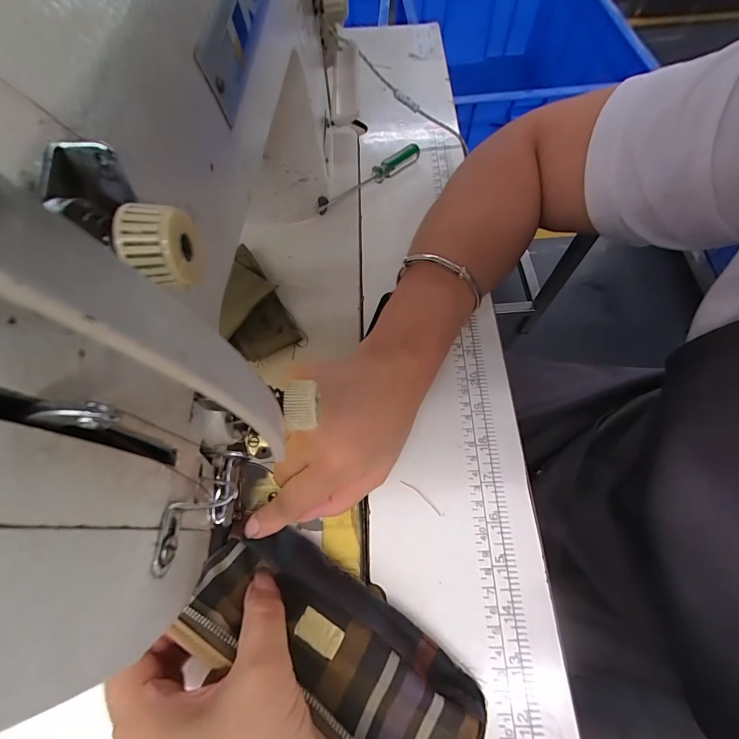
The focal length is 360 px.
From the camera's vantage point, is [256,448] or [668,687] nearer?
[256,448]

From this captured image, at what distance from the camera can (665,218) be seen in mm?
229

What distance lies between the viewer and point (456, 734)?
179mm

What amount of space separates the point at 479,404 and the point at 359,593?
150 mm

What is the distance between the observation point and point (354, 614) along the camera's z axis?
0.203 metres

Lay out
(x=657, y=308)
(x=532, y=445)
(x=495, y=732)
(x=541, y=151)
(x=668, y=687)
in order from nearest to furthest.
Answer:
(x=495, y=732) < (x=541, y=151) < (x=668, y=687) < (x=532, y=445) < (x=657, y=308)

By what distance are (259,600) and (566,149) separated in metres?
0.349

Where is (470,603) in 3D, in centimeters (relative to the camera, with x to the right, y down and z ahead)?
(6.2, 14.3, 22.2)

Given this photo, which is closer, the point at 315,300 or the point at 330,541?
the point at 330,541

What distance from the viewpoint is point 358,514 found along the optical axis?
24.3 centimetres

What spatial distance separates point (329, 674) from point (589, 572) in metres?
0.277

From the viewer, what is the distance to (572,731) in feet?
0.638

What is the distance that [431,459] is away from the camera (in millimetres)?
257

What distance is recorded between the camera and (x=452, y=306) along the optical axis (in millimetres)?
253

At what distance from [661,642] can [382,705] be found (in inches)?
10.98

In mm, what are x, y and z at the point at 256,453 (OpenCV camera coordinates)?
(-83, 61, 264)

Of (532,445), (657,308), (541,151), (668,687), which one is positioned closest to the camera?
(541,151)

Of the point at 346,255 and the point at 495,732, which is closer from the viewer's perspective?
the point at 495,732

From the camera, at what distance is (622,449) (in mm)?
396

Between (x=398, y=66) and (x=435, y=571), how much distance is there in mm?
562

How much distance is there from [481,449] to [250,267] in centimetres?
24.3

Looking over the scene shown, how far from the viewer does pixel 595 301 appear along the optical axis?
1138mm

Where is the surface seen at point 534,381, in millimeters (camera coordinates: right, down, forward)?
(211, 16, 463)
